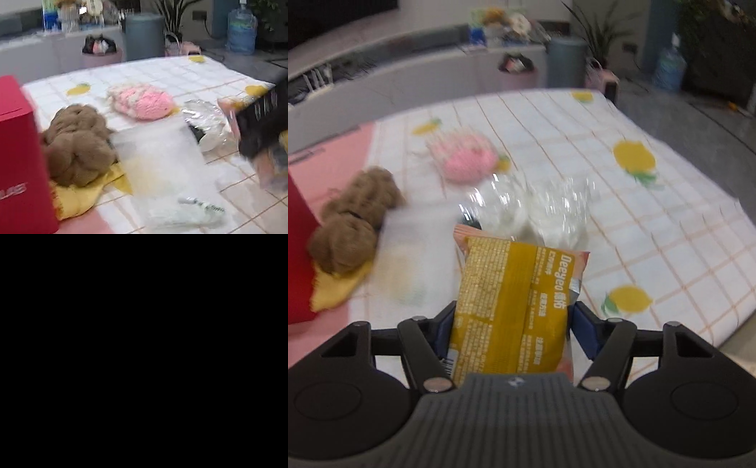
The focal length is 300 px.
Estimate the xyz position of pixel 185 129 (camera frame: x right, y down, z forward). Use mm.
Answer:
(47, 13, 341)

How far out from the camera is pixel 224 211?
265 millimetres

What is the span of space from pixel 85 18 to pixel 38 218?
1815 millimetres

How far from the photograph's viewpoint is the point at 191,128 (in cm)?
34.0

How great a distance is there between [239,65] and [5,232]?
2227mm

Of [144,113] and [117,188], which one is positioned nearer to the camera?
[117,188]

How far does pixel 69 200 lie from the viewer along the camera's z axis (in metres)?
0.261

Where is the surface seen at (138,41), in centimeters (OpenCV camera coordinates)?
(-2.2, -45.0, 176.9)

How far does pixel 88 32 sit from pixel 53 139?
1.578 metres

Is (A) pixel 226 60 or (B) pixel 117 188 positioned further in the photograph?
(A) pixel 226 60

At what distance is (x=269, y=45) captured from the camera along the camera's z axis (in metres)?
2.729

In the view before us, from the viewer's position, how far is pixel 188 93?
20.81 inches

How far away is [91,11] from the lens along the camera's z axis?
1.874 m

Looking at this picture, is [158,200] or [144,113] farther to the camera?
[144,113]

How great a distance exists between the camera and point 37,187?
0.216 metres

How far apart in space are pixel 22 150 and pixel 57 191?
8.6 centimetres

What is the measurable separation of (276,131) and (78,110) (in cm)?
23.3

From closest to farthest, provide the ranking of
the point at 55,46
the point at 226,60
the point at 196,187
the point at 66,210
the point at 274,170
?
the point at 274,170 < the point at 66,210 < the point at 196,187 < the point at 55,46 < the point at 226,60

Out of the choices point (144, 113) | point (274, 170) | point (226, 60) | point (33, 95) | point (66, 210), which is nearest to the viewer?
point (274, 170)

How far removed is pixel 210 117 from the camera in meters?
0.349

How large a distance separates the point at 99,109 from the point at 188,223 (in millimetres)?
263

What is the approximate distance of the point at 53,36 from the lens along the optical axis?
67.39 inches

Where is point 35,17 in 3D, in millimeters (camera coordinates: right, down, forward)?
(-665, -662, 1804)
